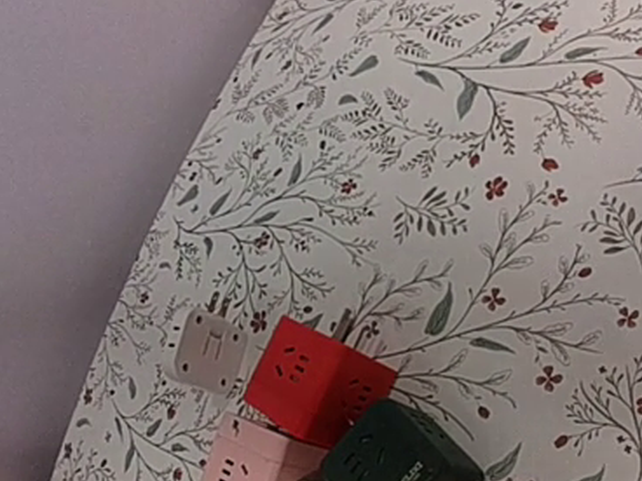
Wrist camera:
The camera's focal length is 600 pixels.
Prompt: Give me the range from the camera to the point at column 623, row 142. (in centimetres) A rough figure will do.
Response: 33 centimetres.

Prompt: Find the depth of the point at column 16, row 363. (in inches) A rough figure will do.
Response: 23 inches.

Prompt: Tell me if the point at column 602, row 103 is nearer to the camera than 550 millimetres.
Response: Yes.

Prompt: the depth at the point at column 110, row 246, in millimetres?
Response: 662 millimetres.

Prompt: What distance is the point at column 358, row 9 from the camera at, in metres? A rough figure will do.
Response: 0.59 metres.

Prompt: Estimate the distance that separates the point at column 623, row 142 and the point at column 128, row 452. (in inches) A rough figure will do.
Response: 19 inches.

